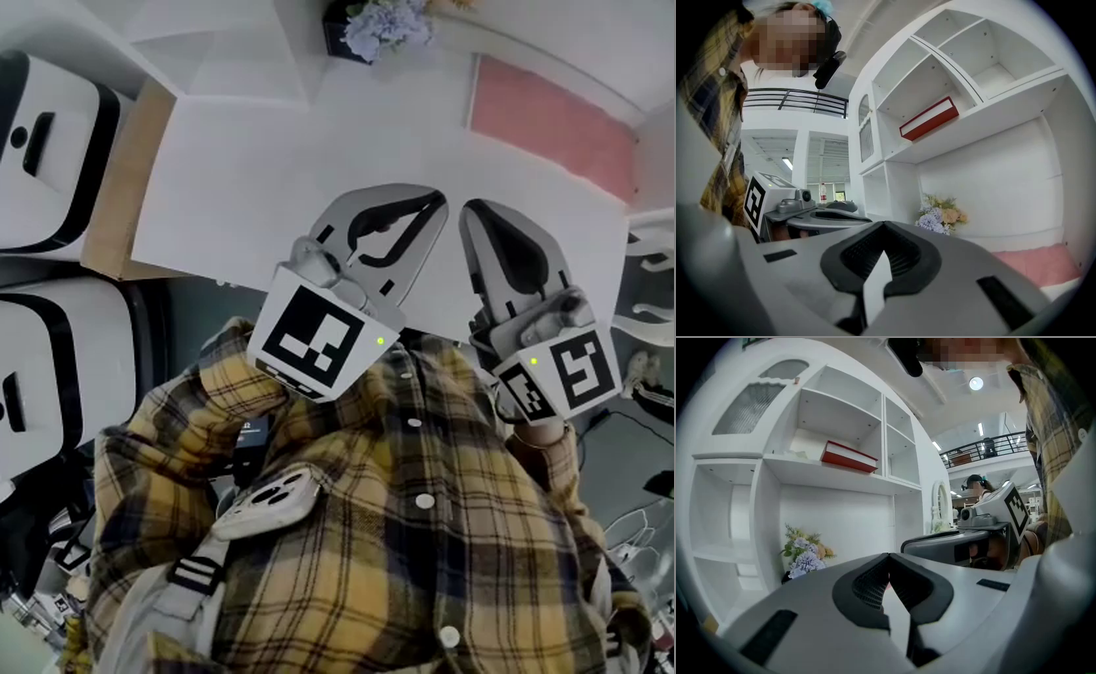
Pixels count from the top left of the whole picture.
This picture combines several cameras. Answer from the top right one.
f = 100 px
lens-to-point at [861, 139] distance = 25.5 inches
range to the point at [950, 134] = 10.2 inches
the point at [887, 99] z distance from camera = 17.3 inches
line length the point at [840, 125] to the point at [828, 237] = 90.2 inches
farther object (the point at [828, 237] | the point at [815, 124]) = The point at [815, 124]
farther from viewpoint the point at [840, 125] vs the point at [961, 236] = The point at [840, 125]
